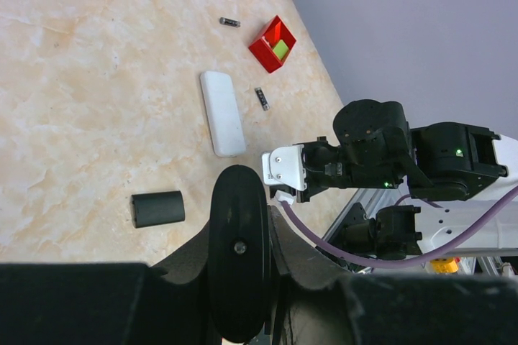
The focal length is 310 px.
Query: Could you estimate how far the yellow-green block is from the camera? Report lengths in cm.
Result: approx. 59.7 centimetres
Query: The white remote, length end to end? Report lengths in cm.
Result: approx. 13.5 centimetres
